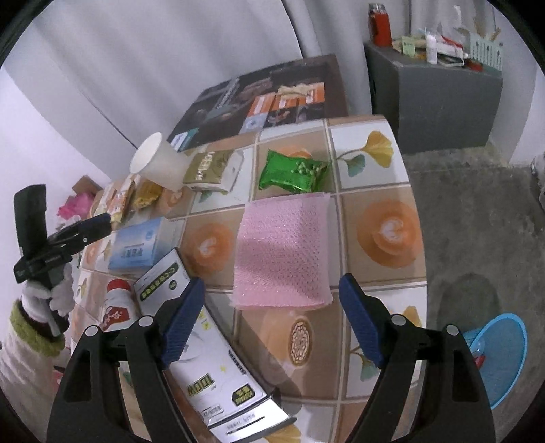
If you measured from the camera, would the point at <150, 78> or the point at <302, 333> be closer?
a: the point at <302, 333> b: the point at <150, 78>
a
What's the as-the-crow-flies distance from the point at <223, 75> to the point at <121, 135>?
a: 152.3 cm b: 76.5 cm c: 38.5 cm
b
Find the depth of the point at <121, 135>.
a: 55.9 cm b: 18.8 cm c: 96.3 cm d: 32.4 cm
c
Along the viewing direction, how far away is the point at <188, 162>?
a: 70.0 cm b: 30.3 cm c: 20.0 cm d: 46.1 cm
b
